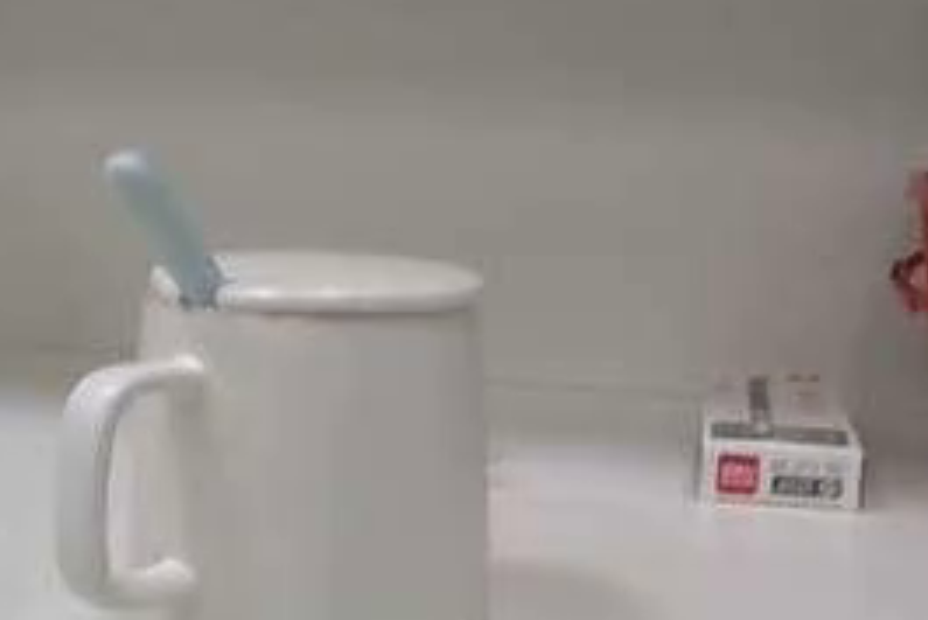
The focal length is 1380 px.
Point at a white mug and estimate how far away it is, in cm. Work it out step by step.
Location: (309, 453)
Edges: (61, 471), (485, 471)
Size in pixels = 485 - 61 = 424 px
True size: about 10.2 cm
Depth = focal length * true size / size in pixels = 1380 * 10.2 / 424 = 33.2 cm
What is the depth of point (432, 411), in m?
0.32
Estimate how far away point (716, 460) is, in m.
0.49
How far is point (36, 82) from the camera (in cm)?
72.1
